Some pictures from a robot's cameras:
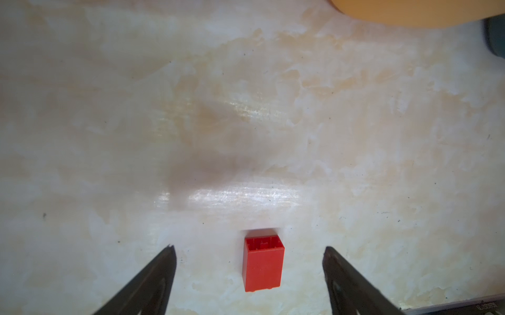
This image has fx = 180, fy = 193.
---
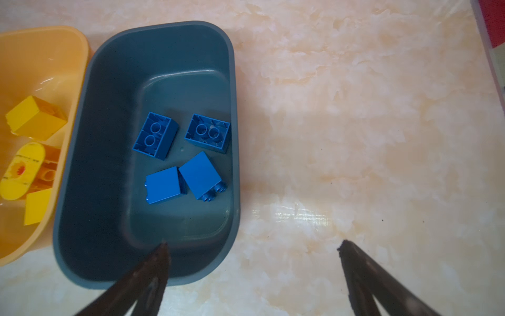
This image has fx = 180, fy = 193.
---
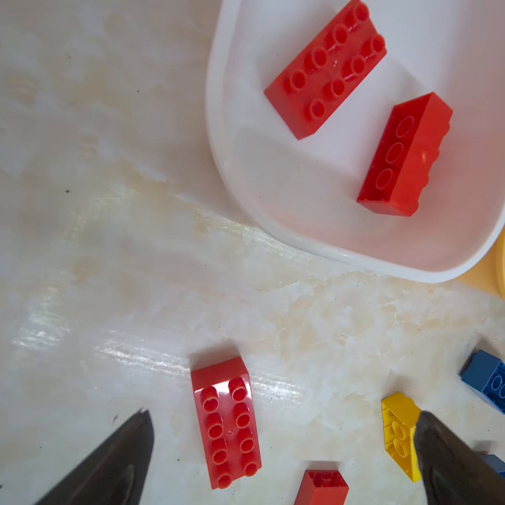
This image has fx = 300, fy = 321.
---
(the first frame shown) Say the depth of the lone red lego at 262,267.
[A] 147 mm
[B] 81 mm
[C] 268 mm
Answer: [A]
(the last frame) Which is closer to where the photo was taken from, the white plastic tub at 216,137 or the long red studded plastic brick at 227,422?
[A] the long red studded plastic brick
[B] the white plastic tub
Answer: [B]
